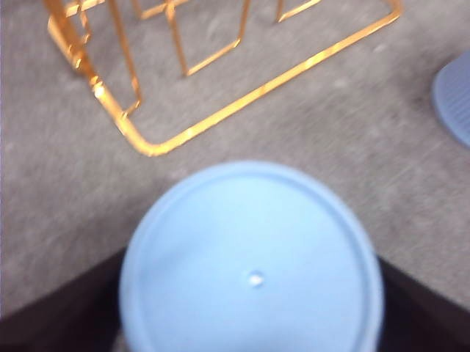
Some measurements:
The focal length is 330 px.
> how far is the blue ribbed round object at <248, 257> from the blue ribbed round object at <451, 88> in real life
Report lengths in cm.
20.6
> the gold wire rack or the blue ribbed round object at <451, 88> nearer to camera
gold wire rack
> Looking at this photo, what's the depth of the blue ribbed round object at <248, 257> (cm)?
8.8
